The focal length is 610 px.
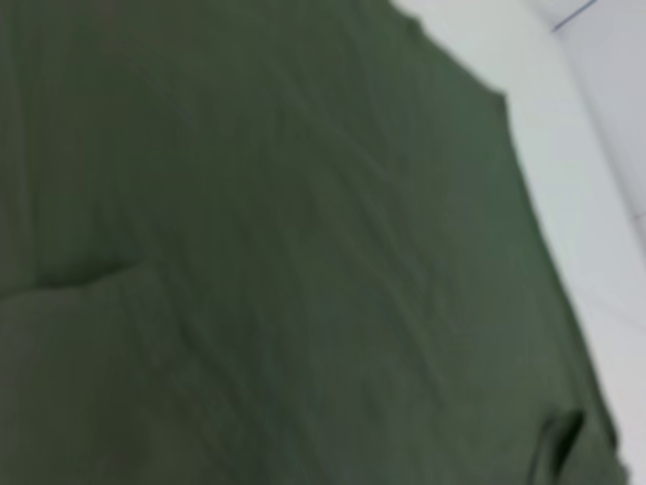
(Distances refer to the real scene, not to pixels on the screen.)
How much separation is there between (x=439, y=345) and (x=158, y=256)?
0.668 feet

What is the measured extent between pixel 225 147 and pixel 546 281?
0.37 m

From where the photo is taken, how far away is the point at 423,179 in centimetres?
48.9

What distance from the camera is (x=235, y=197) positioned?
31.9 cm

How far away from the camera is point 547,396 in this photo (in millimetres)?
466

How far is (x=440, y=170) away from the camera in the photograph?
52.1 centimetres

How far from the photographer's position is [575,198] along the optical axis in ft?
2.55

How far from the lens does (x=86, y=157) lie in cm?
26.4

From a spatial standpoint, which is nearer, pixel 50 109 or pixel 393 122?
pixel 50 109

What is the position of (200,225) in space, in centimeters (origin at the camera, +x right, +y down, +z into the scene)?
(-5.5, -1.0, 29.3)

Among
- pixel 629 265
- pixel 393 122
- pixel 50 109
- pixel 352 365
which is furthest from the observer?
pixel 629 265

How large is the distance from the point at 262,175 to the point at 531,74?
0.68m

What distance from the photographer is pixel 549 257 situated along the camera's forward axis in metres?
0.61

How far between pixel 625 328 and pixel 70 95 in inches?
24.81

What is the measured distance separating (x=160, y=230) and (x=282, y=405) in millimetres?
95

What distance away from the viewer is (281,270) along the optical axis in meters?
0.32

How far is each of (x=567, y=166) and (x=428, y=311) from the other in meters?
0.51

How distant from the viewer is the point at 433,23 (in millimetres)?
678

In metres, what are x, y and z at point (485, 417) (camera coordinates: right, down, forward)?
(0.107, 0.109, 0.394)

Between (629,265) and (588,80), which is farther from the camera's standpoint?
(588,80)

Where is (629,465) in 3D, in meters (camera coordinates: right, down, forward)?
(0.263, 0.185, 0.522)

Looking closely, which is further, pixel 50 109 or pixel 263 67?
pixel 263 67

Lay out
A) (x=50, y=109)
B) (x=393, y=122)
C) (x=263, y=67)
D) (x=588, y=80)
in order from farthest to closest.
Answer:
1. (x=588, y=80)
2. (x=393, y=122)
3. (x=263, y=67)
4. (x=50, y=109)
